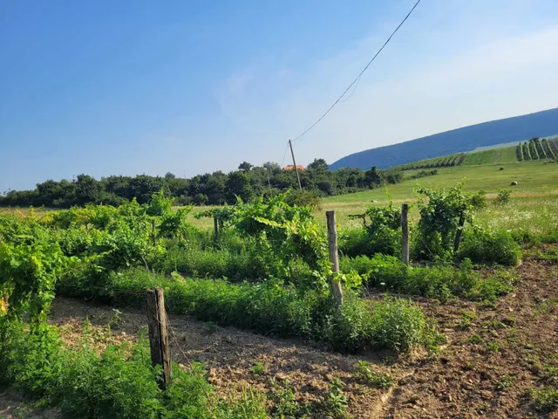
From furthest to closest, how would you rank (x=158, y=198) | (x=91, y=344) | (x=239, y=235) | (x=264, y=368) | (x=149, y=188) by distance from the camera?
(x=149, y=188), (x=158, y=198), (x=239, y=235), (x=91, y=344), (x=264, y=368)

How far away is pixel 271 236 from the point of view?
9.71 m

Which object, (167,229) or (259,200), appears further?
(167,229)

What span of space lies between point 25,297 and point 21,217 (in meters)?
17.9

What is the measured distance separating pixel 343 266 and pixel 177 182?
6725 cm

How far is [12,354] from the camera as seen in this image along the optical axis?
5023 millimetres

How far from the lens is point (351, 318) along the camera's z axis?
5516 millimetres

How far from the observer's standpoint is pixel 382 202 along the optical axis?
38.2 m

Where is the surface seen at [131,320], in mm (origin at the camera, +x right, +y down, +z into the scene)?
(-2843, 2138, 7102)

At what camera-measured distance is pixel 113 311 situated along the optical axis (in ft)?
25.3

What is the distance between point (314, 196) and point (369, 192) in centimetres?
2708

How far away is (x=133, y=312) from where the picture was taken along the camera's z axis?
7.61 m

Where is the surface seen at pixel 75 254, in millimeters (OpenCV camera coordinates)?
(-6040, 1332, 10953)

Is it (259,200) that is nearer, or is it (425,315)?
(425,315)

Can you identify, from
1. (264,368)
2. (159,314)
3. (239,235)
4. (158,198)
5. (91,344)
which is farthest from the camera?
(158,198)

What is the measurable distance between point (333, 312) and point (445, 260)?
459cm

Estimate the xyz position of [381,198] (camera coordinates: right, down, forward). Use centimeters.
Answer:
(1279, -136, 4609)

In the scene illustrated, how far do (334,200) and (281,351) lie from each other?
44.8 m

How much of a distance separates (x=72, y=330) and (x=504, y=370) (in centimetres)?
693

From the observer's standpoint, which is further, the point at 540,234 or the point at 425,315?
the point at 540,234

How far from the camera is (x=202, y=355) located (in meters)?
5.39

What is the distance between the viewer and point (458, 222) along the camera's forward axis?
33.7ft

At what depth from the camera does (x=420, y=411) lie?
13.0ft
